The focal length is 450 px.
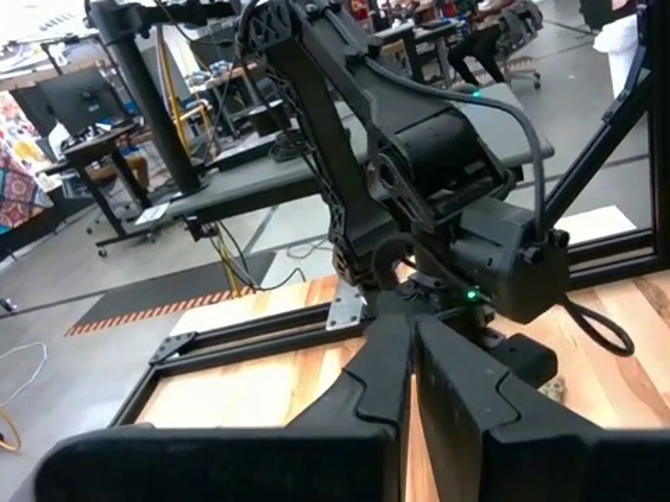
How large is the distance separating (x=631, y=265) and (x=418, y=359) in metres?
0.54

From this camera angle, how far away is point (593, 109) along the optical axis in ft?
10.10

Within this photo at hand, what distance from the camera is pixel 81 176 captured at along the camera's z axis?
3834mm

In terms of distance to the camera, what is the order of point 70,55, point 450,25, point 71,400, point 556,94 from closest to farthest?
point 71,400
point 450,25
point 556,94
point 70,55

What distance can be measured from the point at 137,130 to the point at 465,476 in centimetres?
433.1

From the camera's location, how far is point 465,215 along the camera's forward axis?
0.32 m

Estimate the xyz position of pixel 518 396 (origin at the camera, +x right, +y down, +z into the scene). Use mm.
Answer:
(27, 21, 64)

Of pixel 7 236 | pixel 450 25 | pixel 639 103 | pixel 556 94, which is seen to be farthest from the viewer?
pixel 7 236

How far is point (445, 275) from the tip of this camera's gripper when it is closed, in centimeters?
25.6

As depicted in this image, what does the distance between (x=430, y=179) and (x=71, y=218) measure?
6.50 meters

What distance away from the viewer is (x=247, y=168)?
1047 mm

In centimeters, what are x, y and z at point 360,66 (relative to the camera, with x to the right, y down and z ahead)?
(2.2, -15.1, 37.0)

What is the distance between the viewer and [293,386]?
0.57 meters

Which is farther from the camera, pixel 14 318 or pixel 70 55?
pixel 70 55

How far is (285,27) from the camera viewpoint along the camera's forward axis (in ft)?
1.39

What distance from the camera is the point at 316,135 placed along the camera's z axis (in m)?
0.51

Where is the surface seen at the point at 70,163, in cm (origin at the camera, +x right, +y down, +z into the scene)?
(-208.6, -69.1, 374.6)

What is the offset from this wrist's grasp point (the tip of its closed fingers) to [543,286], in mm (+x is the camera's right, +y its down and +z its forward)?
(121, 4, 184)

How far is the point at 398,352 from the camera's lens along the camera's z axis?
0.268 ft

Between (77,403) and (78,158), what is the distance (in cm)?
215.7

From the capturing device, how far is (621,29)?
2.59m

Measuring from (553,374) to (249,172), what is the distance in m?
0.81

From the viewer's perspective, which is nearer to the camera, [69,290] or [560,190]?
[560,190]

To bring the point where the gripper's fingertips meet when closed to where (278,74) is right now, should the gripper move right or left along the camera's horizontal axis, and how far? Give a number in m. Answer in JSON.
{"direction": "left", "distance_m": 0.078}

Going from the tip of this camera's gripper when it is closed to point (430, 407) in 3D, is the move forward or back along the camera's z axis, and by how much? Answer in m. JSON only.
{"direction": "back", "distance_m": 0.023}

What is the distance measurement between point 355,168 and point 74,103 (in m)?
3.94

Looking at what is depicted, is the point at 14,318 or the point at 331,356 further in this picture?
the point at 14,318
